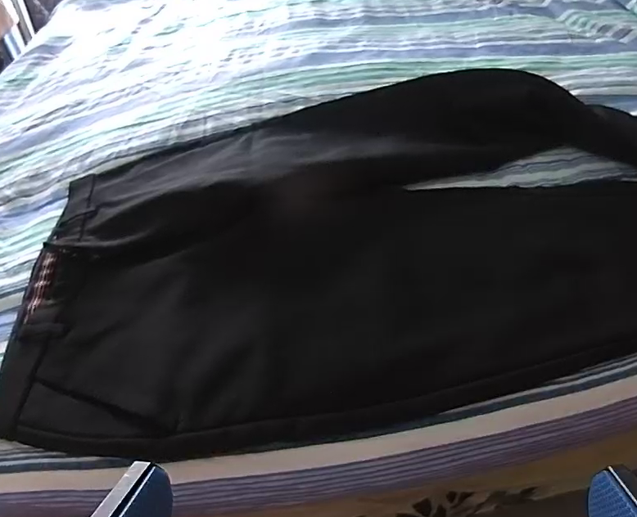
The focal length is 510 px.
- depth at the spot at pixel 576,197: 413 mm
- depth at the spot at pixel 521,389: 296 mm
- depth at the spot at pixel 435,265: 375 mm
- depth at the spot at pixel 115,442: 301 mm
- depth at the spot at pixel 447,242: 391 mm
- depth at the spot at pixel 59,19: 1275 mm
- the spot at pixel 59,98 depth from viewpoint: 808 mm
